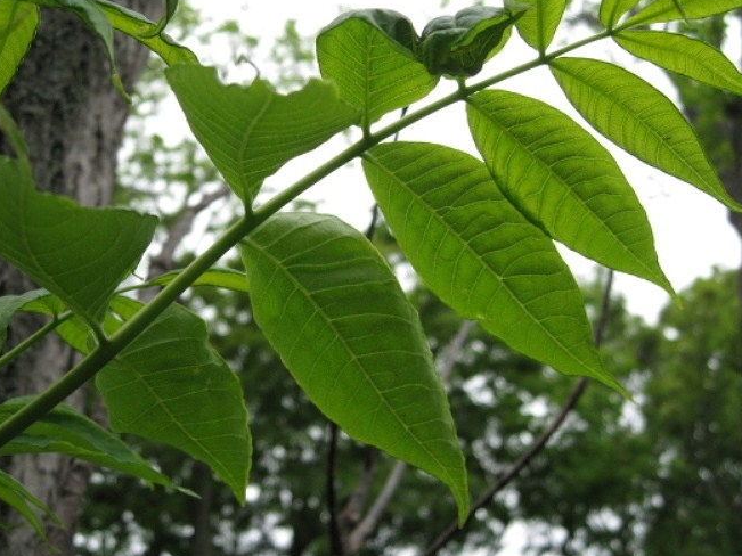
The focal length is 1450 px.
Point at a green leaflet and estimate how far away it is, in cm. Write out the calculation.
Pixel: (353, 341)
Edge pixels: (269, 220), (467, 512)
Apparent size = sqrt((467 - 269)^2 + (512 - 220)^2) = 353 px
True size ≈ 9.3 cm
Distance = focal length * true size / apparent size = 1450 * 9.3 / 353 = 38.2 cm
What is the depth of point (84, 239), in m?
0.326
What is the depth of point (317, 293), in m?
0.380
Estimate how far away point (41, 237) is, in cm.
32.0
